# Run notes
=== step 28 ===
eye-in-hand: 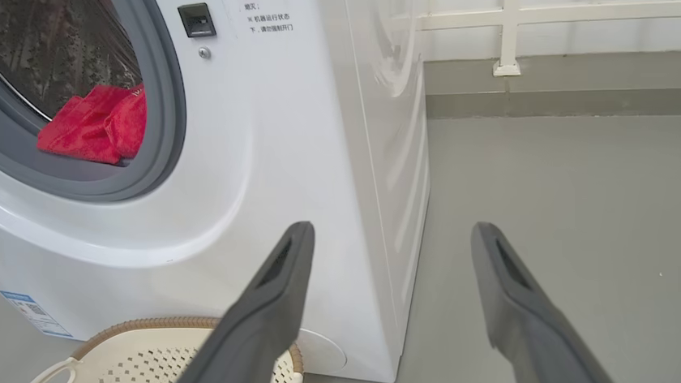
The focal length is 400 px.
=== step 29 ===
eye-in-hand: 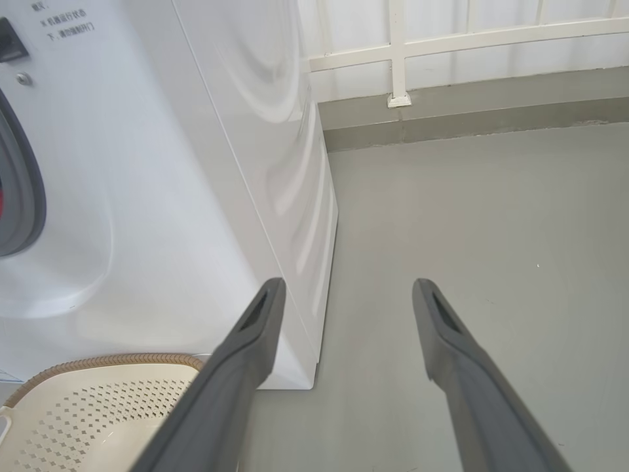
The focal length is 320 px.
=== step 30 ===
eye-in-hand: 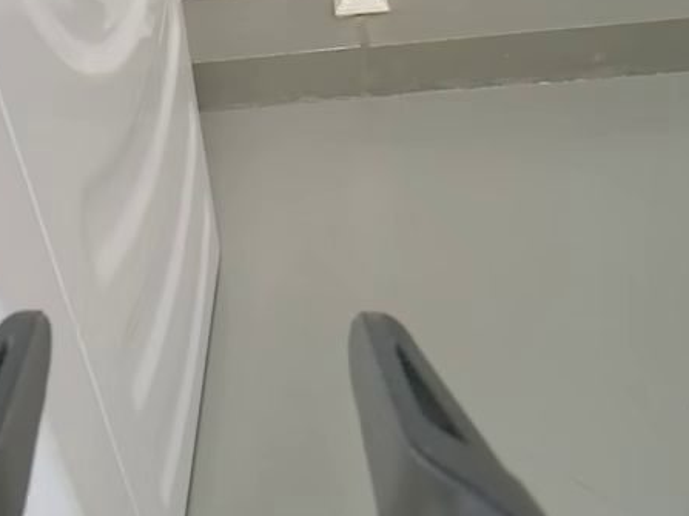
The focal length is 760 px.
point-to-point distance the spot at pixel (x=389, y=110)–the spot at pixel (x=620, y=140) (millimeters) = 250
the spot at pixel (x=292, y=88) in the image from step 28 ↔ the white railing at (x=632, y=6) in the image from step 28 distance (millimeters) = 986
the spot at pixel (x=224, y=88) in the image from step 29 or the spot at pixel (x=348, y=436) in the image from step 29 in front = spot at pixel (x=224, y=88) in the image from step 29
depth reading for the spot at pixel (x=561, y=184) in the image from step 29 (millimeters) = 644
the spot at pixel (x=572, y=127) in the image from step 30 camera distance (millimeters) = 894
